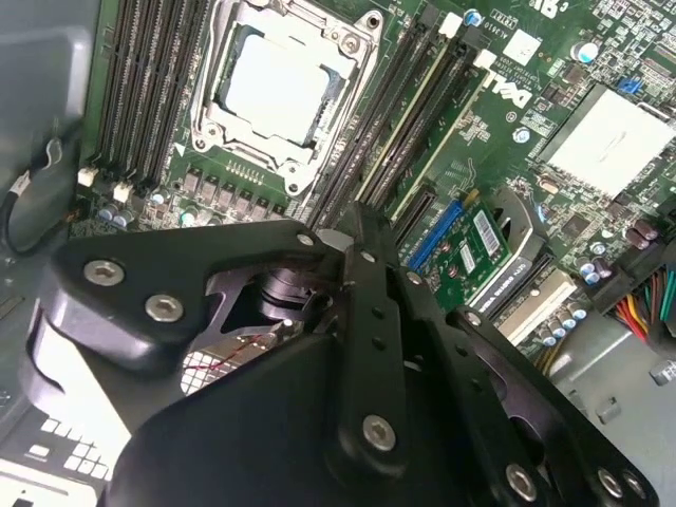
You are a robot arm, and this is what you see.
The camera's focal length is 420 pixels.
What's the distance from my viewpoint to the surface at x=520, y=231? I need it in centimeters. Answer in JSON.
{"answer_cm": 17.7}
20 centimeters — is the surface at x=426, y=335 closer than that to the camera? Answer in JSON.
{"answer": true}
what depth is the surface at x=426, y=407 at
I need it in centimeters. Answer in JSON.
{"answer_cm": 8.5}
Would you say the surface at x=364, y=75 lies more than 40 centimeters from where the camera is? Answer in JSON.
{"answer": false}
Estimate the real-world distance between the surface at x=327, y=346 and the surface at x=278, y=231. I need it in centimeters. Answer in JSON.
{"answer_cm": 4.0}
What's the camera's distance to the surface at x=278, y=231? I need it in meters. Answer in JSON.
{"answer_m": 0.117}
